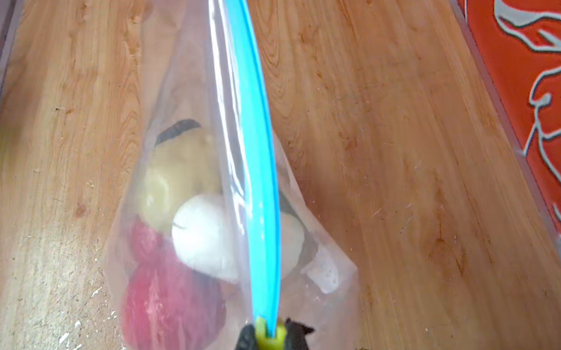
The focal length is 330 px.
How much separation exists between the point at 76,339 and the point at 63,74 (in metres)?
0.322

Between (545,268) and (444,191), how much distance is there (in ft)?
0.485

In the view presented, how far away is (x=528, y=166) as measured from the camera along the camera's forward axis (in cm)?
51.1

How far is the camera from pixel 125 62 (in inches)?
18.34

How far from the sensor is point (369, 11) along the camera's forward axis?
1.845ft

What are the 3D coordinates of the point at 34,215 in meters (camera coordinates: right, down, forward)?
(-0.286, 0.042, 0.380)

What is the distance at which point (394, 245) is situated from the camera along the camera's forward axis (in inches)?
16.74

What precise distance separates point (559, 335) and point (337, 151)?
0.328 metres

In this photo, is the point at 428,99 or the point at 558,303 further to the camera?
the point at 428,99

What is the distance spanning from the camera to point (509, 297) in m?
0.422

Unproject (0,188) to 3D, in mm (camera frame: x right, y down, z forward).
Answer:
(-332, 14, 385)

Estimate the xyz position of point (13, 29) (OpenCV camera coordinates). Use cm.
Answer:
(-39.1, -20.0, 46.0)

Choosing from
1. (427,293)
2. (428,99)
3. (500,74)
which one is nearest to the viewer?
(427,293)

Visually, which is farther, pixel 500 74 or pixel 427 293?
pixel 500 74

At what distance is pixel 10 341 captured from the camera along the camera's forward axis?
338mm

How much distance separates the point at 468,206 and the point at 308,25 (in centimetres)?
34.7

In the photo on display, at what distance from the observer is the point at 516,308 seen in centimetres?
41.9

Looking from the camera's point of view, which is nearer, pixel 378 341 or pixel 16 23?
pixel 378 341

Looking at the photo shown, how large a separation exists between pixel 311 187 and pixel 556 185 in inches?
13.66

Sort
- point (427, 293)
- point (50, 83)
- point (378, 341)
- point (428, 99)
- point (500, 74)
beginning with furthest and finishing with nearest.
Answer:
point (500, 74), point (428, 99), point (50, 83), point (427, 293), point (378, 341)

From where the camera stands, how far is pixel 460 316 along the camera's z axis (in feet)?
1.334

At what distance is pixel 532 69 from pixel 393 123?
0.722ft

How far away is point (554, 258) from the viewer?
1.467 feet
